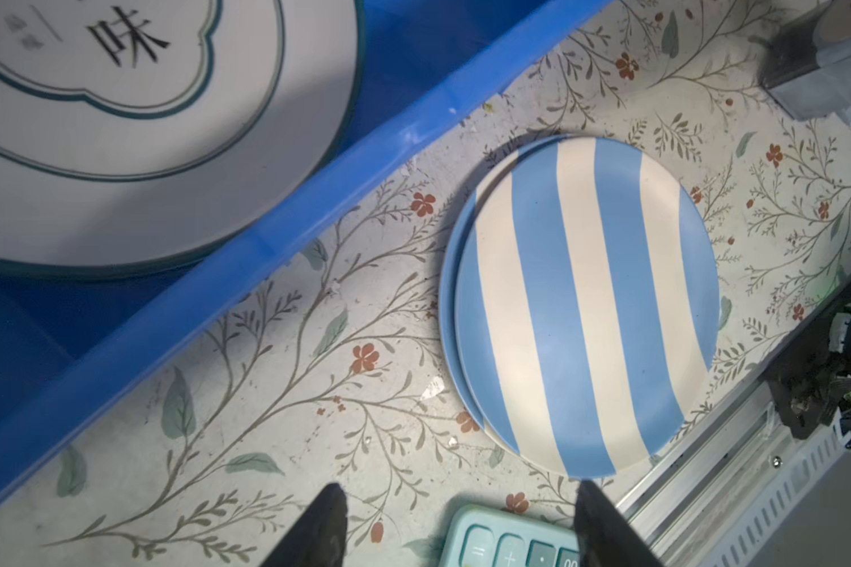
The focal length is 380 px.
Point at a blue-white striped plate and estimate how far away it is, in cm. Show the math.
Position in the image: (587, 291)
Endpoints: (561, 471), (611, 141)
Span in the image = sqrt((611 - 561)^2 + (471 - 141)^2) = 334 px
Actual span ≈ 20.0 cm
Depth = focal length * actual span / span in the image = 380 * 20.0 / 334 = 22.8 cm
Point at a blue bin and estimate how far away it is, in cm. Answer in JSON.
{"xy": [32, 352], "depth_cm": 15.1}
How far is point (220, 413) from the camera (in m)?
0.188
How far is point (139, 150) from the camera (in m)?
0.154
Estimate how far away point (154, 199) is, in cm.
15.2
